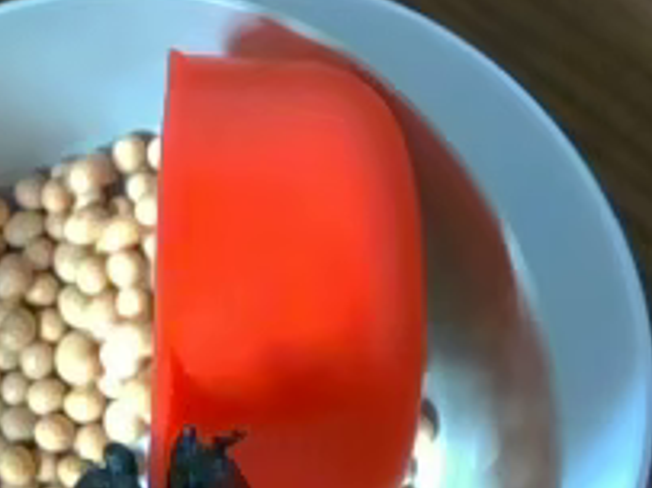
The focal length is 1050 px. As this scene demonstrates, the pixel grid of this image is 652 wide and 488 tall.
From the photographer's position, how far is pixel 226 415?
10.9 centimetres

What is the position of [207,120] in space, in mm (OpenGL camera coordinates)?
(-13, 14, -115)

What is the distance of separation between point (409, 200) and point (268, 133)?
0.017 meters

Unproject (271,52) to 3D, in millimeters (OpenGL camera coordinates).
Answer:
(-8, 27, -146)

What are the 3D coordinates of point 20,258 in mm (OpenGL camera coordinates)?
(-54, -3, -179)

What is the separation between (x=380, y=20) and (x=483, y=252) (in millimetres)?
63

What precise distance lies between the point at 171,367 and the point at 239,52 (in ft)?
0.195

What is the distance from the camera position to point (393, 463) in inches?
4.72

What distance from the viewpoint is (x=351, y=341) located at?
0.113 metres

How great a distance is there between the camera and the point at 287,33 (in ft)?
0.464

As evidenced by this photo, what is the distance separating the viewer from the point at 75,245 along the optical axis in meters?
0.176

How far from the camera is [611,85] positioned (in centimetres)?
22.3

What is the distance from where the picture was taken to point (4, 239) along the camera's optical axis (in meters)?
0.180

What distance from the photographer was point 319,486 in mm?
117

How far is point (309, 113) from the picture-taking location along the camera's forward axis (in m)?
0.120
